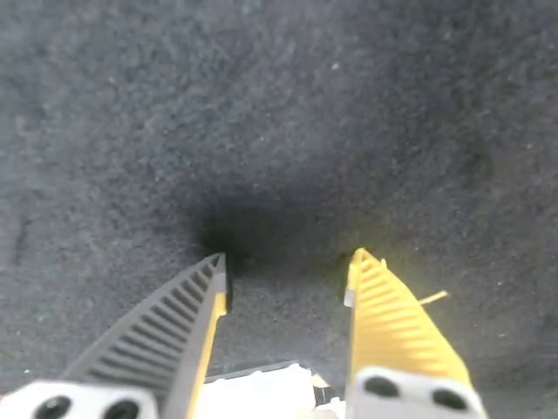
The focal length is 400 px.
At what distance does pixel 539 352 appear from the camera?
196 millimetres

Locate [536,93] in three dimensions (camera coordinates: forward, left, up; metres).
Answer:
(0.105, -0.070, 0.029)

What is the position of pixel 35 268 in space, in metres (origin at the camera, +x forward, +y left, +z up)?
(0.134, 0.079, -0.022)

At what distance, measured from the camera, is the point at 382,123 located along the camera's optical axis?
0.352ft

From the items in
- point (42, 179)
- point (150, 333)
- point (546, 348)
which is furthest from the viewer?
point (546, 348)

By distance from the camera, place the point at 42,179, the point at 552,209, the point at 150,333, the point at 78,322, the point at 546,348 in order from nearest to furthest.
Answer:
the point at 150,333 < the point at 42,179 < the point at 552,209 < the point at 78,322 < the point at 546,348

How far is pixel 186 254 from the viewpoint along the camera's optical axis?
0.135 meters

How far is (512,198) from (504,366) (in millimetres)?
120

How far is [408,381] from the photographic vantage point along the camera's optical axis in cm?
7.3

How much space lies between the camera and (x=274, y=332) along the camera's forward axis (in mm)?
168

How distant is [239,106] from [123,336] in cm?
6.1

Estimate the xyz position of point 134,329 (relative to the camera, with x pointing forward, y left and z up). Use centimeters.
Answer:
(9.1, 3.1, -2.8)

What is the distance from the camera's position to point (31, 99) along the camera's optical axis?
0.097 m

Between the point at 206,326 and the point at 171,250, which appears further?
the point at 171,250

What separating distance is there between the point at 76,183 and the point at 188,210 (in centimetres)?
3.2

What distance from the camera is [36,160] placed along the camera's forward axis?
0.108 metres

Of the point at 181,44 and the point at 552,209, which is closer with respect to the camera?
the point at 181,44

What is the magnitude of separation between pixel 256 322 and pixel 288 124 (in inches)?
3.57

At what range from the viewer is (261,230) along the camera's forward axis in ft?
0.426

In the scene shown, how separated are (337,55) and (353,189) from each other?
4.2cm

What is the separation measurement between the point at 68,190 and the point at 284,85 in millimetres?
69

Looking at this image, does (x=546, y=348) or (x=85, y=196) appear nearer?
(x=85, y=196)

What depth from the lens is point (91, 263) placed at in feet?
0.441
